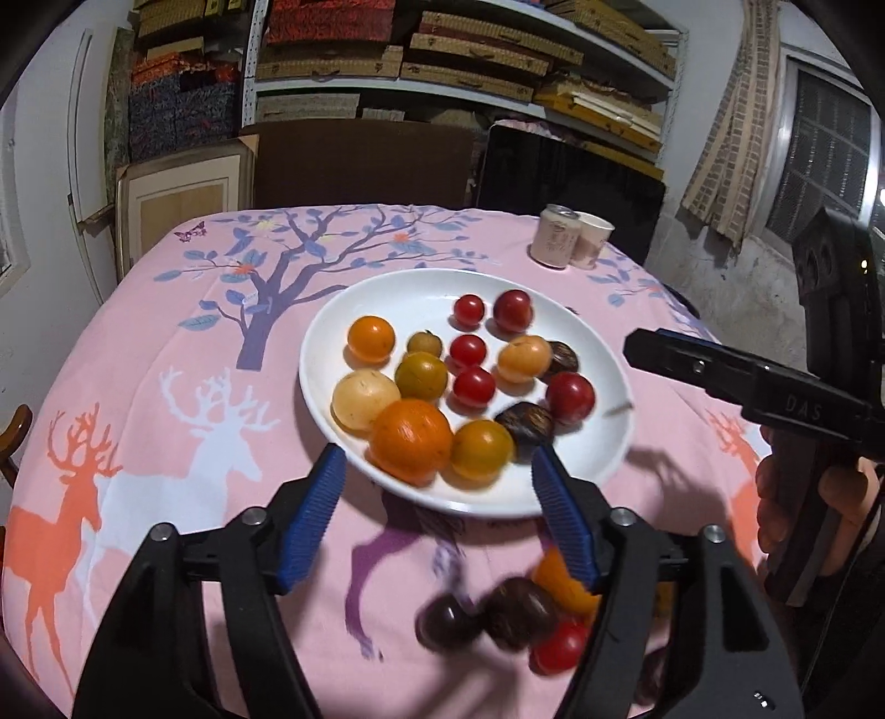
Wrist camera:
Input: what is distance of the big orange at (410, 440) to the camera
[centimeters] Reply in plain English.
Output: The estimated depth of the big orange at (410, 440) from the camera is 16.7 centimeters.
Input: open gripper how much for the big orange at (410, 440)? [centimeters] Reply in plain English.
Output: The big orange at (410, 440) measures 4.5 centimeters across.
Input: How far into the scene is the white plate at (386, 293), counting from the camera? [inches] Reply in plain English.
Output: The z-distance from the camera to the white plate at (386, 293) is 12.3 inches.
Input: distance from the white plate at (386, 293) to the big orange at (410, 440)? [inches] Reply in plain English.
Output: The distance from the white plate at (386, 293) to the big orange at (410, 440) is 7.2 inches.
